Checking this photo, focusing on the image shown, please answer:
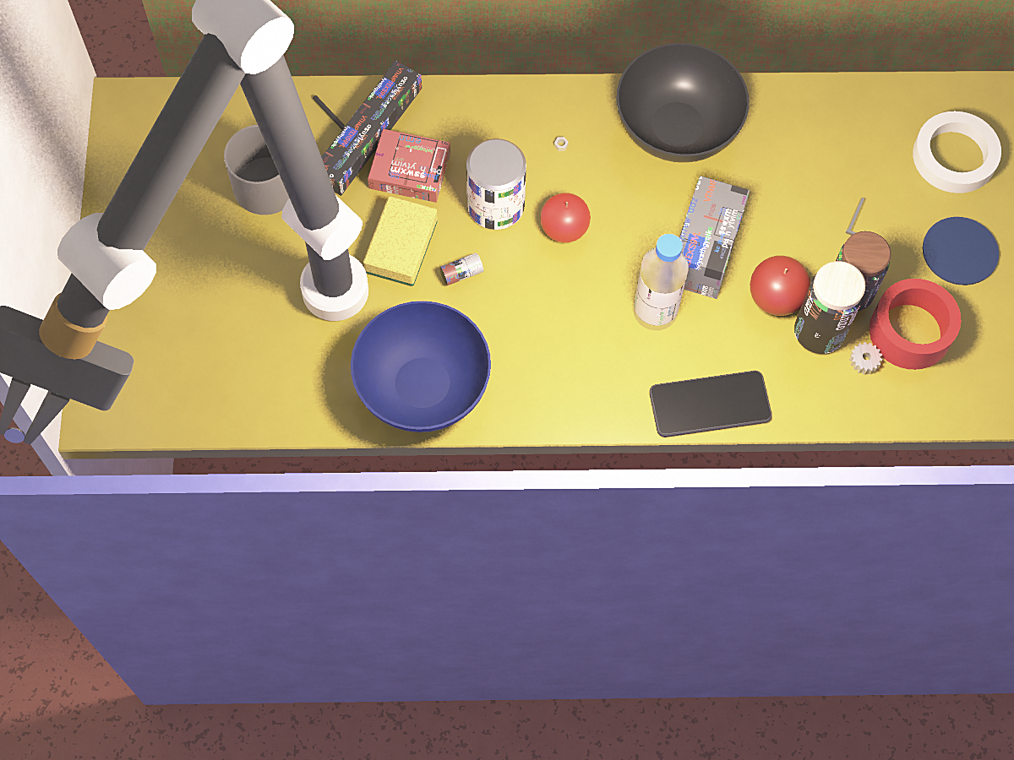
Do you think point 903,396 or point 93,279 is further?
point 903,396

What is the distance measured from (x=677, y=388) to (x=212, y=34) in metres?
0.792

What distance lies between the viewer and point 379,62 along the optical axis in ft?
9.331

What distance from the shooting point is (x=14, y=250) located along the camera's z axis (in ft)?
6.075

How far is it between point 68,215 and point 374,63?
880 millimetres

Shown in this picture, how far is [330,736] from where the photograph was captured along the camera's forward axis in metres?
2.620

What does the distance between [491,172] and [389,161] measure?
16.6cm

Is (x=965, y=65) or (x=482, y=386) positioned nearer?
(x=482, y=386)

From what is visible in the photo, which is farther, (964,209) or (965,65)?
(965,65)

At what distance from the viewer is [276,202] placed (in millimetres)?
2141

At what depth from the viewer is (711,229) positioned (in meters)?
2.077

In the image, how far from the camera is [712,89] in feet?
7.288

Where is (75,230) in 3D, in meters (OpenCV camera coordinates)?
(-0.407, -0.141, 1.581)

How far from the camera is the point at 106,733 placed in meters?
2.618

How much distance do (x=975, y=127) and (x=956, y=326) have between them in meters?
0.307

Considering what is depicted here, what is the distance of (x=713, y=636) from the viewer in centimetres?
229.7

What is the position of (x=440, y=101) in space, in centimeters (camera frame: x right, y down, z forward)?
(-8.8, -37.1, 223.3)
